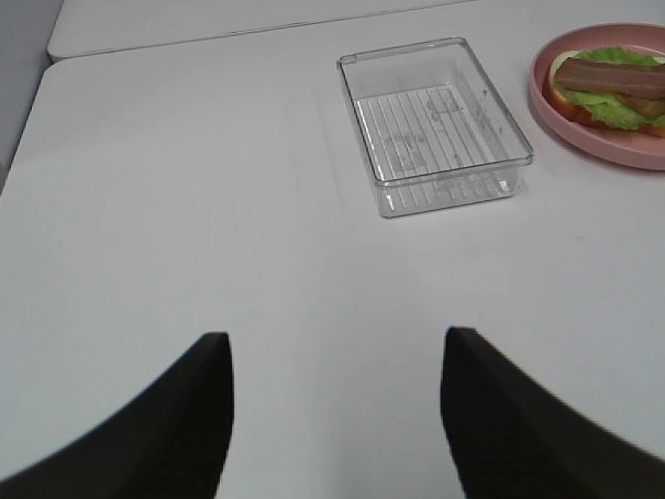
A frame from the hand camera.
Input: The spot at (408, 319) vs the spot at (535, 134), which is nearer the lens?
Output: spot at (408, 319)
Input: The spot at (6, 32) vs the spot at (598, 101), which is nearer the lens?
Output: spot at (598, 101)
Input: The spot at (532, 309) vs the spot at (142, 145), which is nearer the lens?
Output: spot at (532, 309)
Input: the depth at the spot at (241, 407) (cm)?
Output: 37.5
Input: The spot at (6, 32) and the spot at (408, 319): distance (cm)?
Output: 54.3
